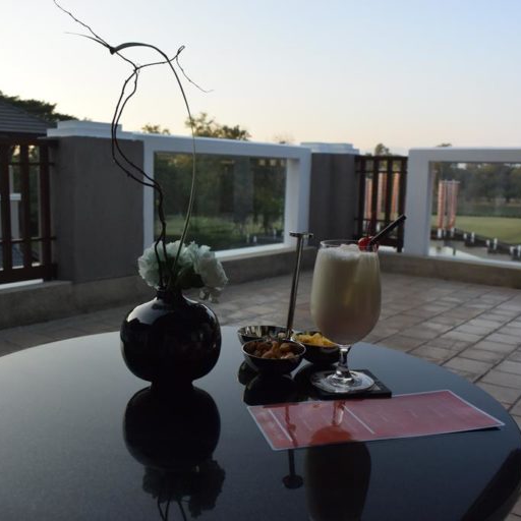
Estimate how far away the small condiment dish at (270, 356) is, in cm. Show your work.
Edges: (241, 351), (305, 351)
Actual size ≈ 8.6 cm
Size in pixels = 305 - 241 = 64 px
Focal length ≈ 590 px
Depth = focal length × actual size / size in pixels = 590 × 8.6 / 64 = 79.3 cm
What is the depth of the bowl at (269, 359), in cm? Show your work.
Edges: (242, 352), (305, 352)
Actual size ≈ 8.5 cm
Size in pixels = 305 - 242 = 63 px
Depth = focal length × actual size / size in pixels = 590 × 8.5 / 63 = 79.6 cm
